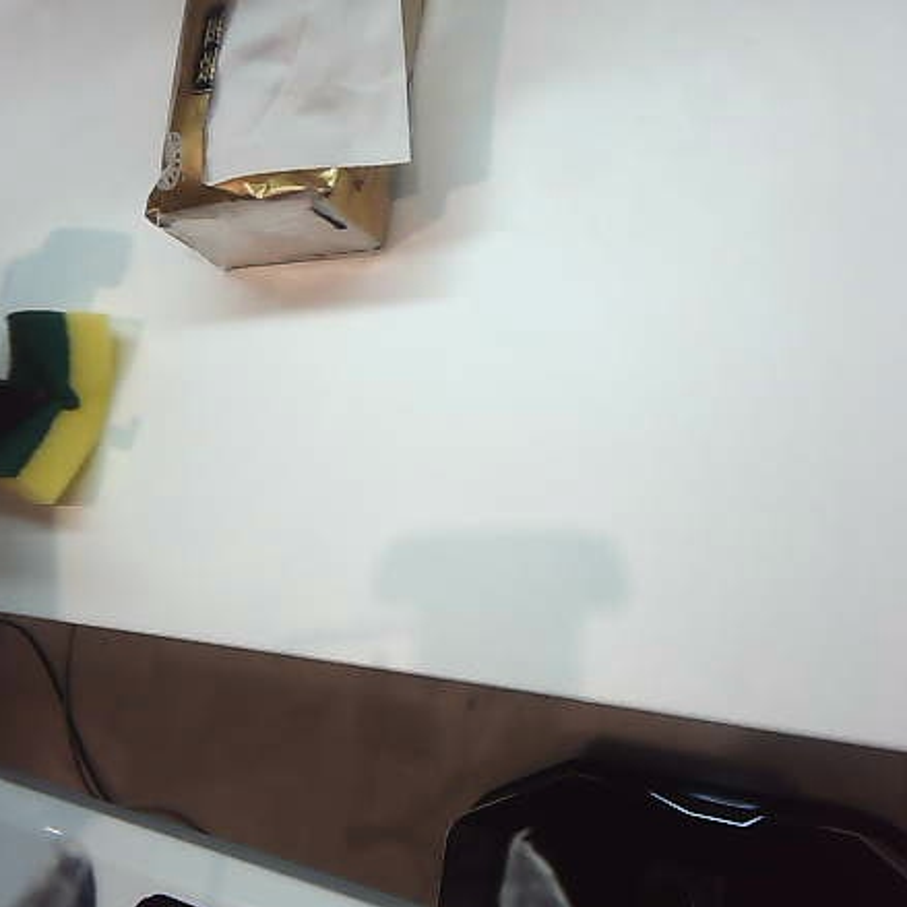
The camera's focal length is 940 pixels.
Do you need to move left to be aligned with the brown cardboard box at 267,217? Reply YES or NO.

YES

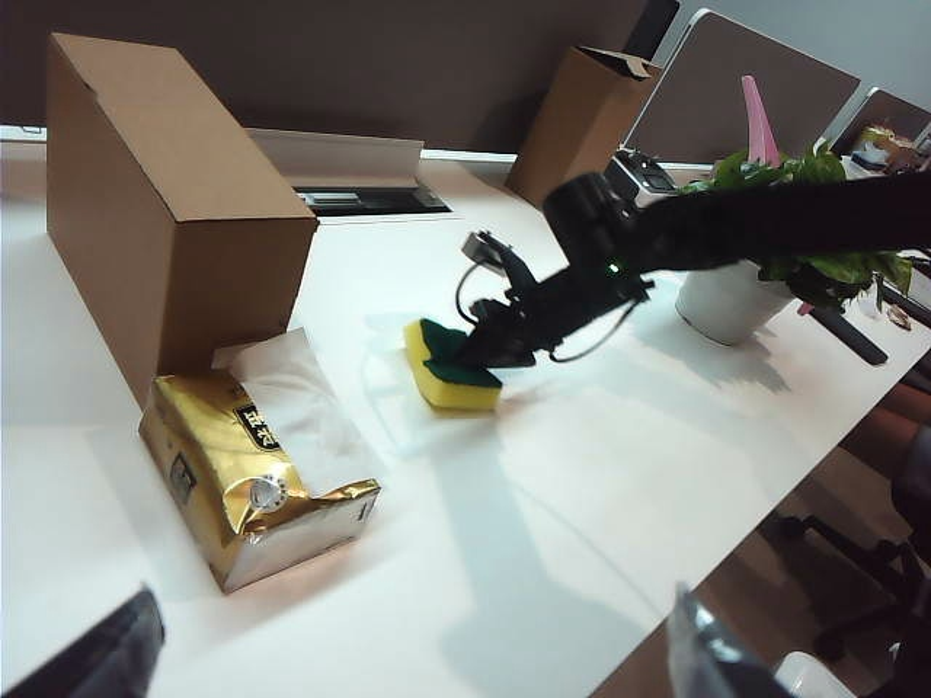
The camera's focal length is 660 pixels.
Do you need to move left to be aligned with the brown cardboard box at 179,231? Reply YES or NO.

YES

